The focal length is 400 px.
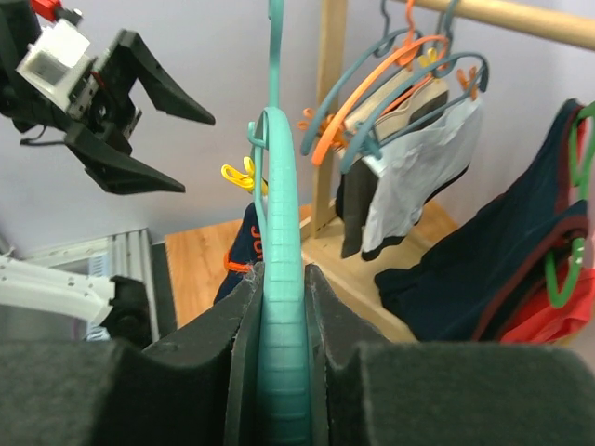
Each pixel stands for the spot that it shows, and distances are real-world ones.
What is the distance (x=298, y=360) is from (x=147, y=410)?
0.06m

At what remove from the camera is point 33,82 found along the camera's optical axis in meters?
0.33

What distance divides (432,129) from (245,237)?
1.143ft

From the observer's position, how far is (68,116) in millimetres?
364

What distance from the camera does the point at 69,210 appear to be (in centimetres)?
88.3

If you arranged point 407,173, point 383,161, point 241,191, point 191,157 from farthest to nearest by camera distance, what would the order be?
point 241,191, point 191,157, point 407,173, point 383,161

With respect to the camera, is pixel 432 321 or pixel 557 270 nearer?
pixel 557 270

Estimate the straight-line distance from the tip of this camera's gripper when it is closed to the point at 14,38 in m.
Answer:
0.35

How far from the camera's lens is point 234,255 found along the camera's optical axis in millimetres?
547

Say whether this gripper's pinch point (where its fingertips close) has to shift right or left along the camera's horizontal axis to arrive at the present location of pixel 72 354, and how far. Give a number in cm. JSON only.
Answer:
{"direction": "left", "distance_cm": 1.6}

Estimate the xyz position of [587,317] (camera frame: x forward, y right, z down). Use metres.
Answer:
(0.388, 0.287, 0.093)

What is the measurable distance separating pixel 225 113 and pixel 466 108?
478mm

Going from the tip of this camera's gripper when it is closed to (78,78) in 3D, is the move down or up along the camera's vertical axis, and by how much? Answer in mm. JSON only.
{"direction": "up", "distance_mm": 145}

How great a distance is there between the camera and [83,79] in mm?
359

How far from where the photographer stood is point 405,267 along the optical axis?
89.9 cm

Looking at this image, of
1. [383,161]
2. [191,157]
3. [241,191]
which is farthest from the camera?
[241,191]

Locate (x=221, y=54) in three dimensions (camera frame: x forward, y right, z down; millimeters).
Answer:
(768, -145, -325)

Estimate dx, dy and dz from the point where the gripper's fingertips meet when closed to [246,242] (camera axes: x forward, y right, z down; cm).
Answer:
(37.9, -6.3, 0.8)

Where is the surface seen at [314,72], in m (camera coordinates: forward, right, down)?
(0.859, 0.038, -0.326)

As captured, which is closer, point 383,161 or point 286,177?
point 286,177

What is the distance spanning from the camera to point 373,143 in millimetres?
549

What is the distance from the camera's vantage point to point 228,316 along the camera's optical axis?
0.306 feet

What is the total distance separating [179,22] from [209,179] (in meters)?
0.35

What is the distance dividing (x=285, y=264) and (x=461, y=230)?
0.76 metres

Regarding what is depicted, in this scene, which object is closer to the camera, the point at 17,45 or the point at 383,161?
the point at 17,45

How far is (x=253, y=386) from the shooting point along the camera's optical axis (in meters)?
0.09

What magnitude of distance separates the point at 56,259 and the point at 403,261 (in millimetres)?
789
